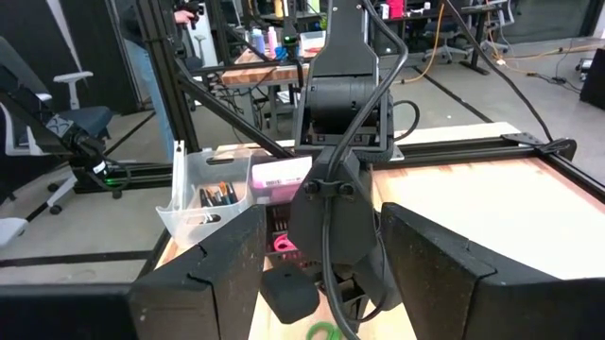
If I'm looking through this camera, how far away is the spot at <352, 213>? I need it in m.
0.203 m
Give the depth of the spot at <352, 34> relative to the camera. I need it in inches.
10.8 in
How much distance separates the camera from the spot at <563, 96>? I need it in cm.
288.2 cm
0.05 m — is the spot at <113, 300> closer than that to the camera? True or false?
True
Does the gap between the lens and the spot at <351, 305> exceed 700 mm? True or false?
False
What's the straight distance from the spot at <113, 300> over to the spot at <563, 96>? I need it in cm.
386.0 cm
